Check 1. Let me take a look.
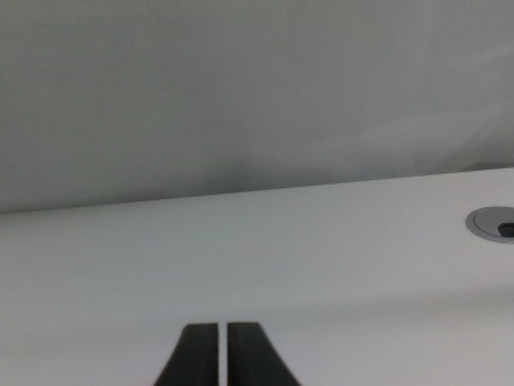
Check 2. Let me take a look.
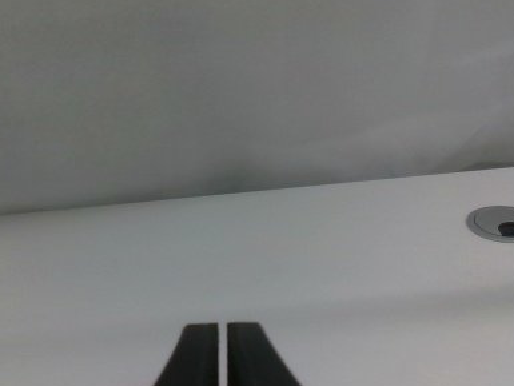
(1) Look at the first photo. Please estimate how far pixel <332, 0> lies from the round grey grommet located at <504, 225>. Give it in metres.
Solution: 0.235 m
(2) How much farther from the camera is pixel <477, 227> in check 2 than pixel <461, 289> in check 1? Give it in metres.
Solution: 0.068 m
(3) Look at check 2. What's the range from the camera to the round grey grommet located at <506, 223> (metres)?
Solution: 0.501 m
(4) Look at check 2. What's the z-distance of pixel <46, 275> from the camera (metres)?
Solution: 0.479 m
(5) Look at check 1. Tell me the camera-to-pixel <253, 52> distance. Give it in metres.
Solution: 0.548 m
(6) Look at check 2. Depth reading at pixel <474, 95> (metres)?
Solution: 0.603 m
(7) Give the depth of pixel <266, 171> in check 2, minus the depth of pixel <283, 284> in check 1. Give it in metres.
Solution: 0.159 m
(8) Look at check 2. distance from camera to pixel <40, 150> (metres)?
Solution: 0.562 m
